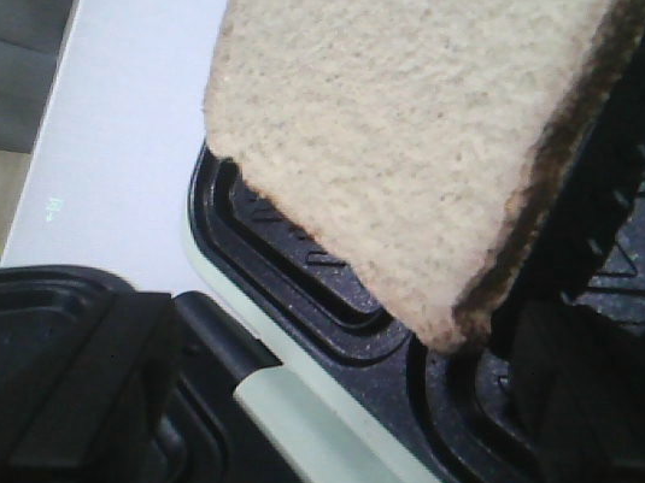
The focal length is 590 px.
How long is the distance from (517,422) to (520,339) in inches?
1.95

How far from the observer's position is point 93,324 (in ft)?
0.33

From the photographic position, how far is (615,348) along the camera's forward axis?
92 mm

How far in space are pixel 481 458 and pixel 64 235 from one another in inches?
15.24

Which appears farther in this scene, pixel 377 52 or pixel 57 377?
pixel 377 52

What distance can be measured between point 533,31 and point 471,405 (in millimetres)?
92

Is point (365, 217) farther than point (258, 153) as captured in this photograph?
No

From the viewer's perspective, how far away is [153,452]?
170 millimetres

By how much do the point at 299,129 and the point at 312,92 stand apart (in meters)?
0.01

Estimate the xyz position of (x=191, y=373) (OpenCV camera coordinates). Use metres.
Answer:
(-0.042, 0.042, 0.196)

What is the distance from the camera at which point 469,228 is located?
13.3cm

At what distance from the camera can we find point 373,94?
157 millimetres

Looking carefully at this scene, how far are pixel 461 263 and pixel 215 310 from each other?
0.371 feet

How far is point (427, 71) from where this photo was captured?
144mm

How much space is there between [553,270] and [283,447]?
0.09 meters

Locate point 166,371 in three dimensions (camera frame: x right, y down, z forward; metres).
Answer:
(-0.027, 0.022, 0.105)

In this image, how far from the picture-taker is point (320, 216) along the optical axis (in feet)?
0.56

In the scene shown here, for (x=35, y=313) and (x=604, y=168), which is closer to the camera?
(x=604, y=168)

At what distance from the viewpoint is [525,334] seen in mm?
104

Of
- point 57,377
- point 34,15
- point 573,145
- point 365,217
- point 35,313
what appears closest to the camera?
point 57,377

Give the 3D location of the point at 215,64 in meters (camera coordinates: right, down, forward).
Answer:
(-0.038, -0.063, 0.210)

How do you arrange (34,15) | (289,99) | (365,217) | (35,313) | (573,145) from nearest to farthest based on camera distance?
(573,145), (365,217), (289,99), (35,313), (34,15)

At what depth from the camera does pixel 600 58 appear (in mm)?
120
